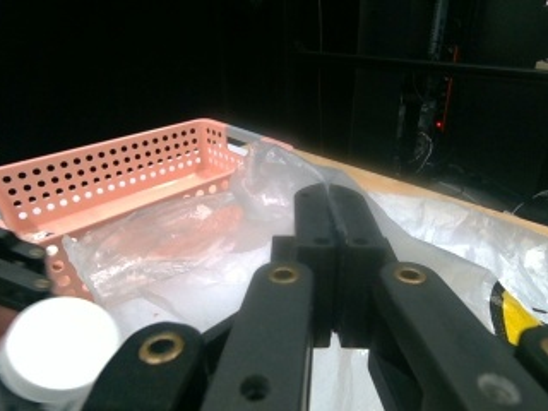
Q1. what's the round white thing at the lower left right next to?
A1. the black gripper parts

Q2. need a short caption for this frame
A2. A black gripper over a table with a pink perforated basket and crumpled clear plastic.

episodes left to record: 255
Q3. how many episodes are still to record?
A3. 255 episodes

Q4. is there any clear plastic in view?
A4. Yes, there's crinkled clear plastic on the table.

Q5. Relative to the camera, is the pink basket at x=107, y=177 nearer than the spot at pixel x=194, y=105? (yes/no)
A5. yes

